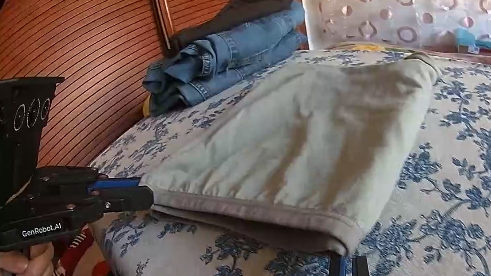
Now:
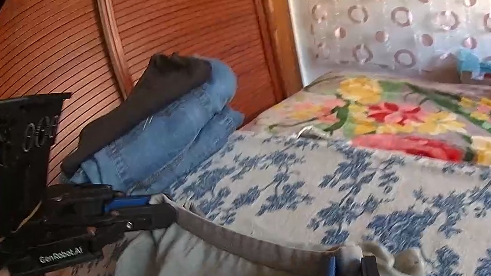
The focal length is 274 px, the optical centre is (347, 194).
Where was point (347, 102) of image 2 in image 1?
hidden
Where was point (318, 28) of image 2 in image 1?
[327, 5]
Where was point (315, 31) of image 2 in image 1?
[323, 8]
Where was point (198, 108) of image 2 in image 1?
[282, 22]
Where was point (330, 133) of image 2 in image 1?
hidden
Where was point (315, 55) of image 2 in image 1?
[322, 30]
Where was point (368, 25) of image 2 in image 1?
[373, 4]
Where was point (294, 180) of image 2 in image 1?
[356, 63]
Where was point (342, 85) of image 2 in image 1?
[353, 51]
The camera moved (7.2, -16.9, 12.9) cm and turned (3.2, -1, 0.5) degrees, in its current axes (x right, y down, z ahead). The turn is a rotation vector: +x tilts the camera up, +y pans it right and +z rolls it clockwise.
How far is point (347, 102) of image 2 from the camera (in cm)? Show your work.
In image 1: hidden, so can't triangulate
Depth by eye ≈ 106.4 cm
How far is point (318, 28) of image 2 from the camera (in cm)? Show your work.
In image 1: (327, 5)
Lens distortion: too large to triangulate
Depth by eye ≈ 186.0 cm
